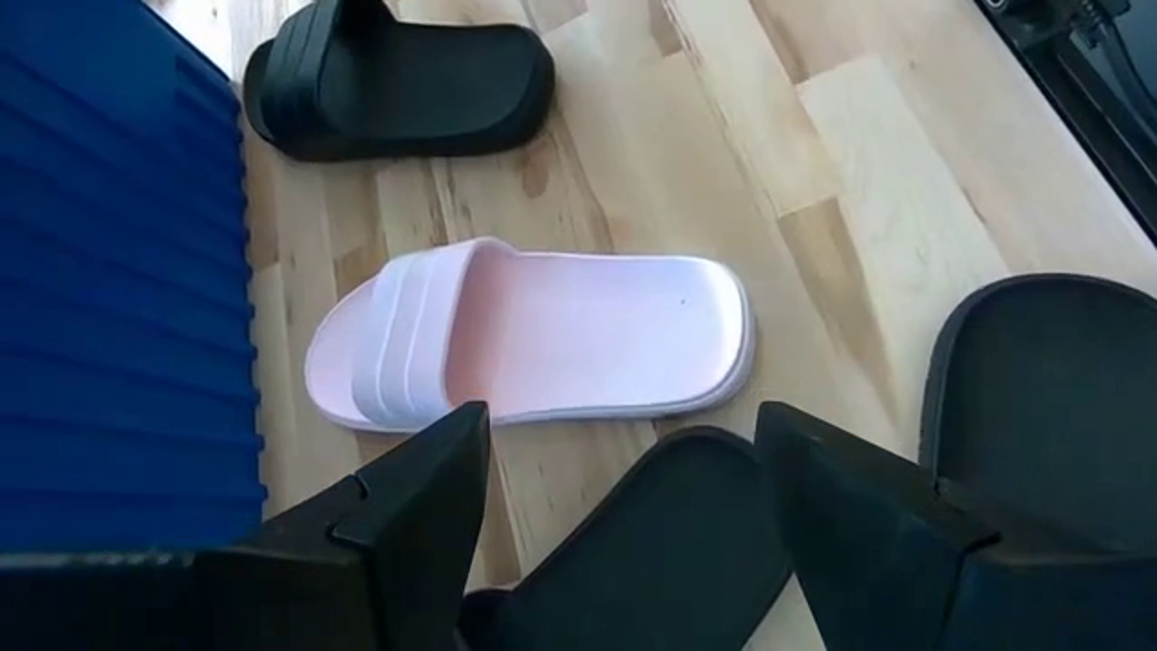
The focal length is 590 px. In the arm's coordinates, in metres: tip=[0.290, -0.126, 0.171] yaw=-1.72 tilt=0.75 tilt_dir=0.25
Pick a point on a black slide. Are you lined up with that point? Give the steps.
Black slide: pixel (669, 532)
Spot straight below the gripper: (736, 487)
Offset right in the picture ≈ -0.031 m
Offset up in the picture ≈ -0.018 m
Picture right, in the arm's axes = (cos(yaw), sin(yaw)) = (cos(-1.72), sin(-1.72)) = (-0.149, -0.989)
Picture up, in the arm's axes = (-sin(yaw), cos(yaw)) = (0.989, -0.149)
Move = offset right × picture right + offset up × picture up = -0.031 × (-0.149, -0.989) + (-0.018) × (0.989, -0.149) = (-0.013, 0.033) m
Goal = tip + move = (0.290, -0.126) + (-0.013, 0.033) = (0.277, -0.093) m
Distance to move = √((-0.013)² + 0.033²) = 0.035 m
Lined up (within 0.02 m)? 0.035 ≥ 0.02, so no
